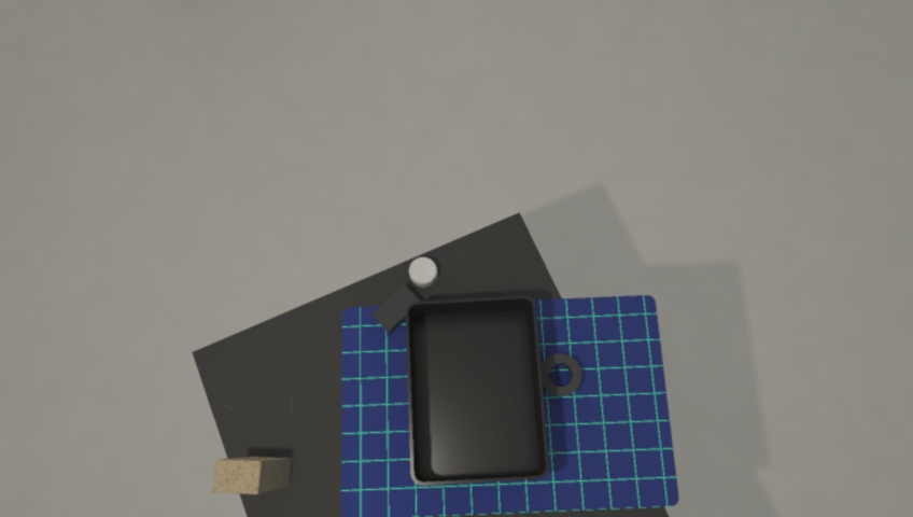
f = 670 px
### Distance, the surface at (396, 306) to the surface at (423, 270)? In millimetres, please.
around 63 millimeters

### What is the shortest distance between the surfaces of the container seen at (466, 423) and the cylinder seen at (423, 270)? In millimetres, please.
around 38 millimeters

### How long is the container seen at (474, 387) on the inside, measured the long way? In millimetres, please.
around 218 millimeters

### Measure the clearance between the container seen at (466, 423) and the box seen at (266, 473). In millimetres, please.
around 167 millimeters

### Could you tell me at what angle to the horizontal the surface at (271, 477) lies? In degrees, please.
around 90 deg

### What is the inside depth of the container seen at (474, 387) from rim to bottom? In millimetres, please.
around 82 millimeters

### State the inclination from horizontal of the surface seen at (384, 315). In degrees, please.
around 0 deg

